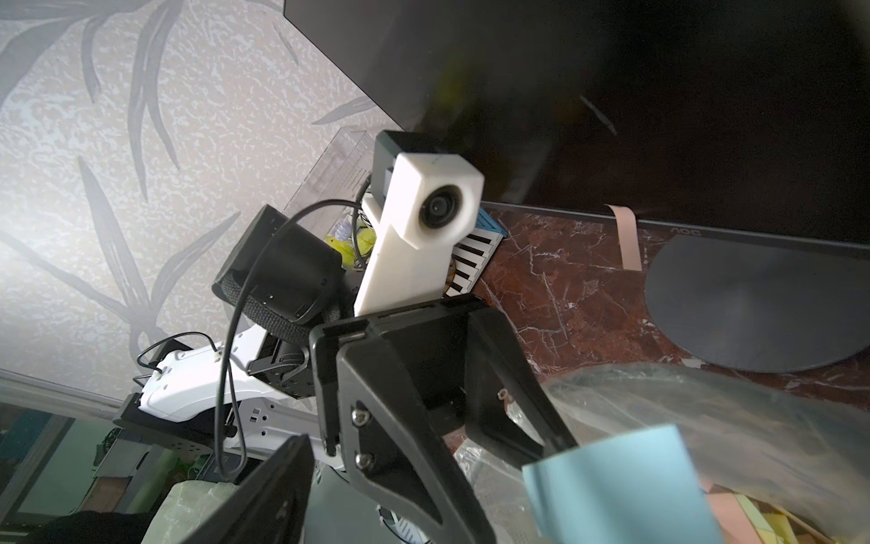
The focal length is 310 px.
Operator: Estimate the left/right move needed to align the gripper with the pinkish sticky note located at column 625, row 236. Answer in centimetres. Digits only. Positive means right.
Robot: +20.0
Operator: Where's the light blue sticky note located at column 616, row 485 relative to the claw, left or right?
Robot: right
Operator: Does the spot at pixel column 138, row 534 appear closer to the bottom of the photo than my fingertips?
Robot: yes
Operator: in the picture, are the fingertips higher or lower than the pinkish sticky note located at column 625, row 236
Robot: lower
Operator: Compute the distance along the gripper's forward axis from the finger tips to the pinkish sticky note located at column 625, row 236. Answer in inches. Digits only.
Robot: 9.1
